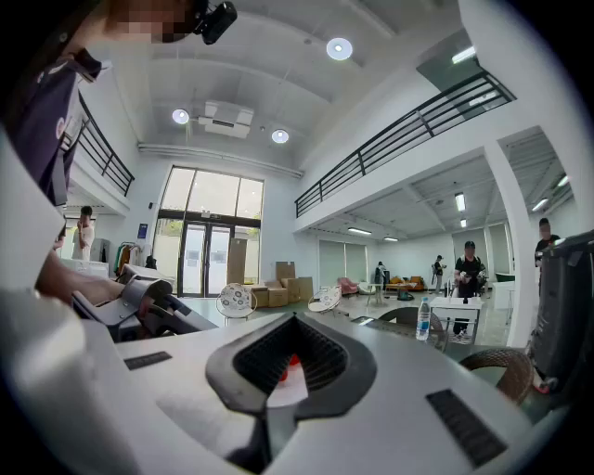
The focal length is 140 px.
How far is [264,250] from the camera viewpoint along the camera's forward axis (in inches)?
174.49

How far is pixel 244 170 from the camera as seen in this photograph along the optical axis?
450.2 cm

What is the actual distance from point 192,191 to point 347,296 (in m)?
6.91

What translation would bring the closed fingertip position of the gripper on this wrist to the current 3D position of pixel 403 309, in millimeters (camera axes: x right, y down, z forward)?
(905, 506, 860)

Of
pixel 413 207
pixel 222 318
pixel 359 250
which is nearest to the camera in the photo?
pixel 222 318

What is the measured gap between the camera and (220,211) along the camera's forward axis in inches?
164.60

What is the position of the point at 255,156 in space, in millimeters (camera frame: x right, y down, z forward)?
(-1522, -3168, 4484)

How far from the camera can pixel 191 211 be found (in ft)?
12.31

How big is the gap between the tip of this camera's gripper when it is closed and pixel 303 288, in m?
4.65

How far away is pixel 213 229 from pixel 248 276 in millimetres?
1830

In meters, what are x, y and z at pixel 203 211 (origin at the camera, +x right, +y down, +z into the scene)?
(-2.981, -1.011, 3.912)

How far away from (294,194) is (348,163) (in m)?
2.61

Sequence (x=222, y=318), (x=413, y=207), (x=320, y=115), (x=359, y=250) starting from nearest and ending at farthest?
(x=222, y=318) → (x=413, y=207) → (x=320, y=115) → (x=359, y=250)

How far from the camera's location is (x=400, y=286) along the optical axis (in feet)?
15.62

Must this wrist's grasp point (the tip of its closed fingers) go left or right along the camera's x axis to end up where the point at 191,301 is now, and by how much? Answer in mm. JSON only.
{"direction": "left", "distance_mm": 2909}

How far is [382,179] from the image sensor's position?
206.5 cm

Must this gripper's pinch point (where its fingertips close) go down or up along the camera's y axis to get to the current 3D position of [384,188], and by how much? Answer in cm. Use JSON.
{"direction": "up", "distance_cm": 98.0}

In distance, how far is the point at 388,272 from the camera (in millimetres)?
5903

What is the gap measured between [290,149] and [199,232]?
4.46 metres

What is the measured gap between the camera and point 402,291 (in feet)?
13.58

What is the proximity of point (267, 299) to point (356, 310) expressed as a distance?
8.137 ft

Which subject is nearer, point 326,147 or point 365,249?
point 326,147

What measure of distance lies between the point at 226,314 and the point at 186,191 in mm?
4412

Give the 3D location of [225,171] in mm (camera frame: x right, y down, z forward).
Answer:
(-2522, -2557, 4299)

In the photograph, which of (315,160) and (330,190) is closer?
(330,190)

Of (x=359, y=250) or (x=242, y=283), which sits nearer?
(x=242, y=283)

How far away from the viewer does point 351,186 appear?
2.70 meters
